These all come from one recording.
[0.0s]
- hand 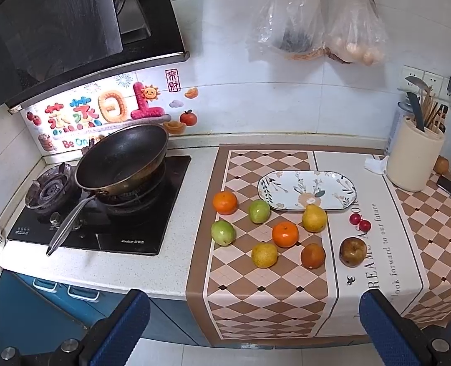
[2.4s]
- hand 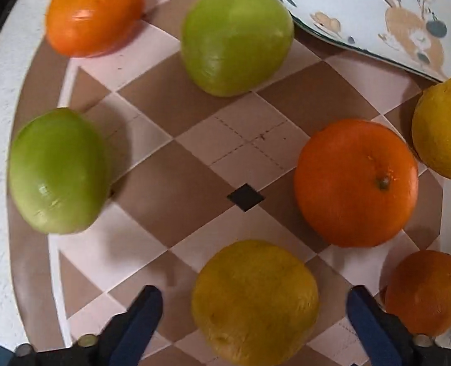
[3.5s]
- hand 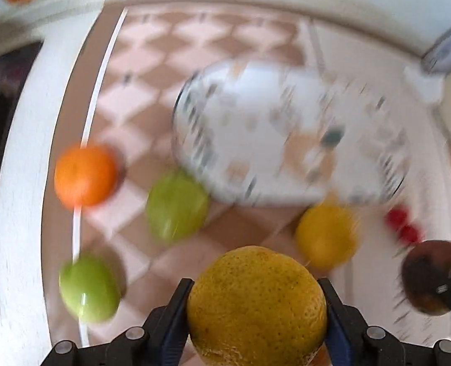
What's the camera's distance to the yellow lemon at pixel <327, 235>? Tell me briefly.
I'd estimate 20.6 cm.
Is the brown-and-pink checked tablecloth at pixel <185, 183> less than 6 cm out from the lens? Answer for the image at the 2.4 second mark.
no
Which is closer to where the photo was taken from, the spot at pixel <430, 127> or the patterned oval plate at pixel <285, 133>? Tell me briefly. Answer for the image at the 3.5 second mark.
Looks like the patterned oval plate at pixel <285, 133>.
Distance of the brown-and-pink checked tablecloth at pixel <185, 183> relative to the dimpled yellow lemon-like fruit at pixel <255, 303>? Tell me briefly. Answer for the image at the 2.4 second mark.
Around 7.8 cm.
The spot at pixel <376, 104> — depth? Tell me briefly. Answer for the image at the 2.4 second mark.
14.7 cm.
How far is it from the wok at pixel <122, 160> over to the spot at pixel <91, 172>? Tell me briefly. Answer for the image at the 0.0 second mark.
It comes to 11.9 cm.
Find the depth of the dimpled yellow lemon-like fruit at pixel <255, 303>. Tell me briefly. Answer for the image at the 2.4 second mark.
It's about 9.5 cm away.
